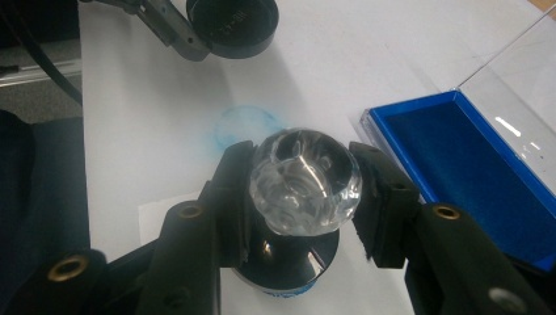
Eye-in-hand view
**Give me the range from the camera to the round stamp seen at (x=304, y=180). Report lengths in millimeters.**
About 80 mm from the camera.

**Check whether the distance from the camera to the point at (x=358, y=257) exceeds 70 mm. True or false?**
True

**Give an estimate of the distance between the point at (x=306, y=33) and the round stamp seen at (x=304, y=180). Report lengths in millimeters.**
Straight line: 226 mm.

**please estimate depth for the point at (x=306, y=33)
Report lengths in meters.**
The point at (x=306, y=33) sits about 0.269 m away.

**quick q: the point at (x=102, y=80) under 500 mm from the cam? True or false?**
True

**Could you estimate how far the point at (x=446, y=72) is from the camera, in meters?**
Roughly 0.262 m from the viewpoint.

